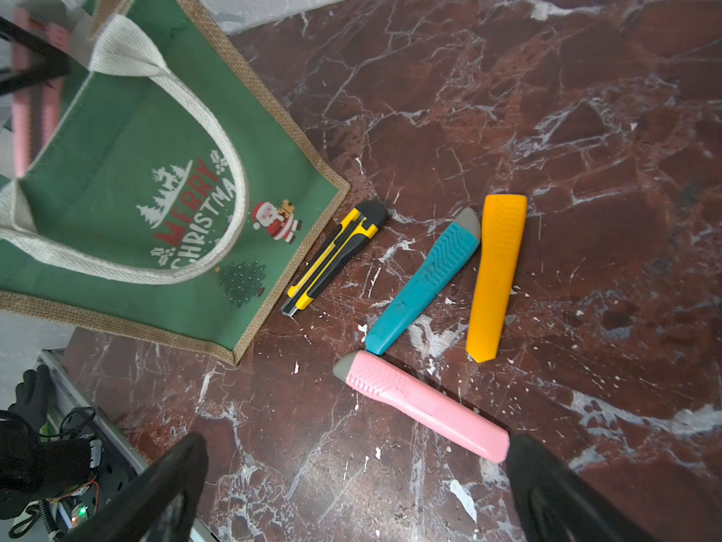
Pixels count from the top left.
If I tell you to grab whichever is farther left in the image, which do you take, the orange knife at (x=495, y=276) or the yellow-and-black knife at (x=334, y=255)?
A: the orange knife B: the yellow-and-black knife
B
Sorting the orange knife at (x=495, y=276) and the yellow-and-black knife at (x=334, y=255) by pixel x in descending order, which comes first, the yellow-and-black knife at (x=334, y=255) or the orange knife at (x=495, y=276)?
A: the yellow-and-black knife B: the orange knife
B
